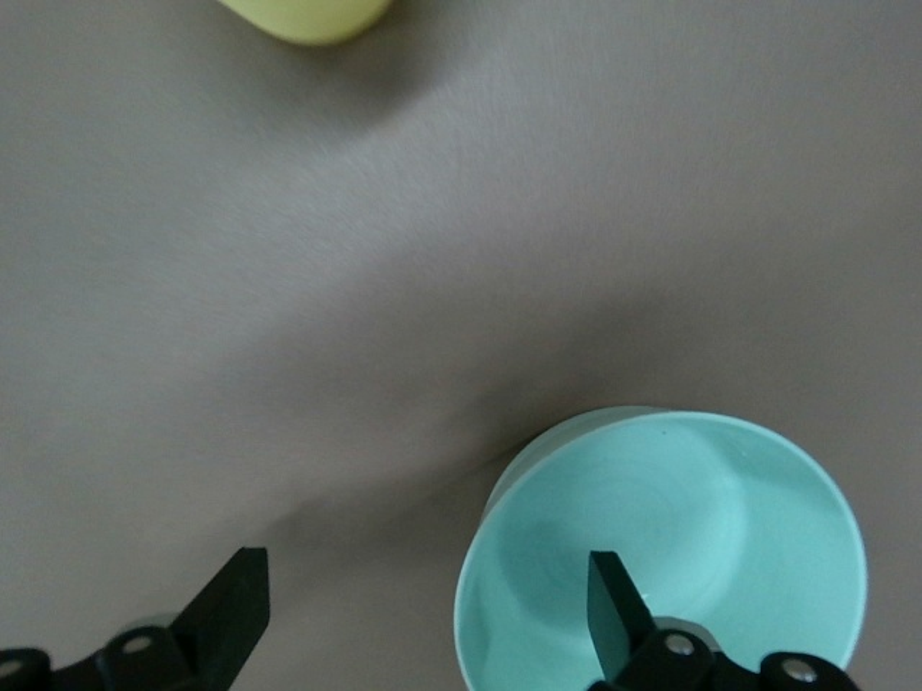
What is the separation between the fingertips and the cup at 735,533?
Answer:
approximately 115 mm
